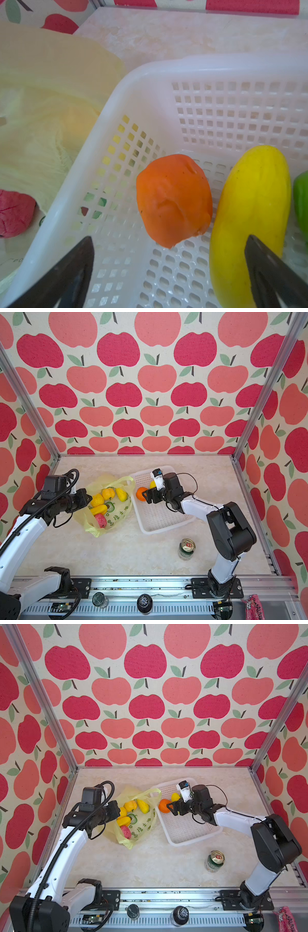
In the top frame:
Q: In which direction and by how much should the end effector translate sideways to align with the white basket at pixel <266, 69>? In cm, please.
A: right by 7.5cm
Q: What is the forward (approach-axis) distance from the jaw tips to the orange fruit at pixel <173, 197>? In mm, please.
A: about 36mm
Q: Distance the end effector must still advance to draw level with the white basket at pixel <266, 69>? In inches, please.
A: about 3.0in
